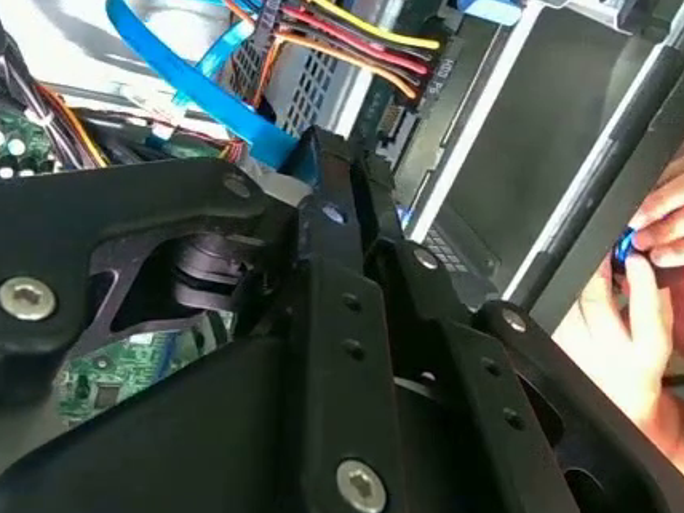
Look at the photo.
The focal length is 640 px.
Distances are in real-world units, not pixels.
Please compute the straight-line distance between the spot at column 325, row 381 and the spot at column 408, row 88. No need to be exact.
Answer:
~0.12 m
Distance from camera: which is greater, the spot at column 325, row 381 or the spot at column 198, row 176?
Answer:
the spot at column 198, row 176
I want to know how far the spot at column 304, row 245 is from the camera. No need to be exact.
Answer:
~0.10 m
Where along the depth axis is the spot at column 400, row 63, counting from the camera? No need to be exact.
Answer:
~0.17 m
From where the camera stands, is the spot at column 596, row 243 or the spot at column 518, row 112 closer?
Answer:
the spot at column 596, row 243
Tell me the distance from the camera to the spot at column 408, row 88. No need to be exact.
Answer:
~0.18 m
